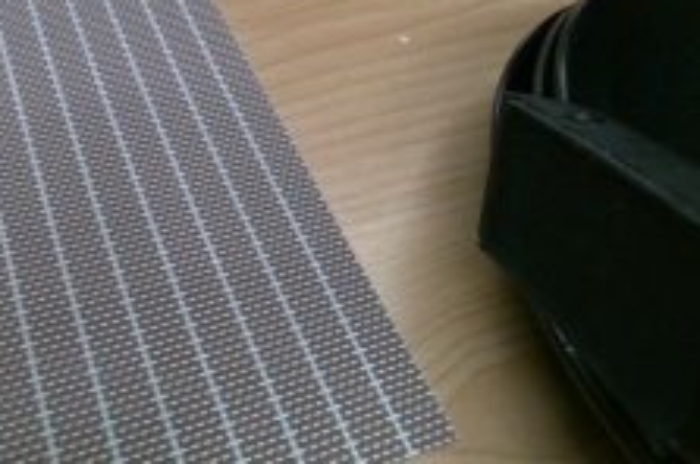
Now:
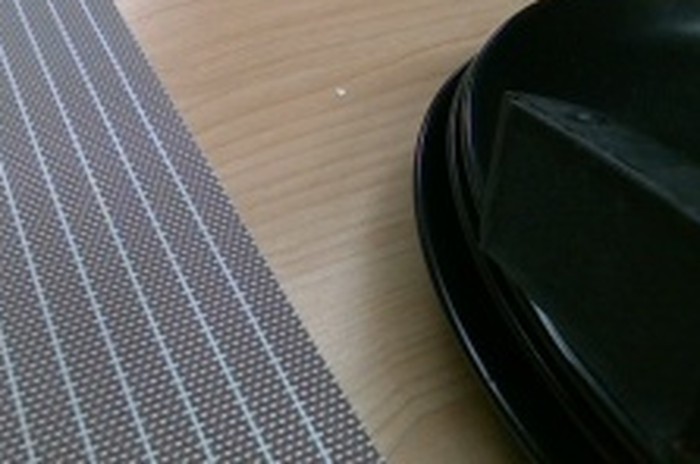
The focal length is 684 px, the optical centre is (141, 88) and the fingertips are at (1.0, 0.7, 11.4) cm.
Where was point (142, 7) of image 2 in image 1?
out of view
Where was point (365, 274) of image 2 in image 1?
[425, 227]
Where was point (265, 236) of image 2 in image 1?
[328, 180]
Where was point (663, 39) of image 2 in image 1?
out of view
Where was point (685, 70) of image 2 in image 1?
out of view
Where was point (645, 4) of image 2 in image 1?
out of view
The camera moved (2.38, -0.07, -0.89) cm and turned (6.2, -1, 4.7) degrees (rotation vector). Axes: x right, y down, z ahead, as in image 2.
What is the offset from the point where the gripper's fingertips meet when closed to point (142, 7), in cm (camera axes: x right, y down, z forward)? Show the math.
Same point in image 1: out of view, so can't triangulate
Depth by eye: about 28.2 cm
Right of the camera = (x - centre x) * depth / focal length = (142 - 141) * 28.2 / 684 = 0.0 cm
Down from the camera = (y - centre y) * depth / focal length = (7 - 88) * 28.2 / 684 = -3.3 cm
From the fingertips = (right, down, depth) - fingertips = (0.0, -3.3, 28.2) - (1.0, 0.7, 11.4) = (-1.0, -4.0, 16.8) cm
Between the fingers? no
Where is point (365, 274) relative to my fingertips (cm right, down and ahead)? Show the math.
Same point in image 1: (425, 227)
Lens distortion: small
Corrected for the turn = (425, 227) rotated by (-6.2, 1, -4.7) degrees = (461, 282)
Disparity in x = 461 - 365 = 96 px
Pixels from centre = 461 - 141 = 320 px
Depth = (focal length * move right - pixels from centre * move ahead) / disparity = (684 * 2.38 - 320 * (-0.89)) / 96 = (1627.92 - (-284.8)) / 96 = 1912.72 / 96 = 19.9 cm
Right of the camera = (x - centre x) * depth / focal length = (365 - 141) * 19.9 / 684 = 6.5 cm
Down from the camera = (y - centre y) * depth / focal length = (274 - 88) * 19.9 / 684 = 5.4 cm
From the fingertips = (right, down, depth) - fingertips = (6.5, 5.4, 19.9) - (1.0, 0.7, 11.4) = (5.5, 4.7, 8.5) cm
Between the fingers? no
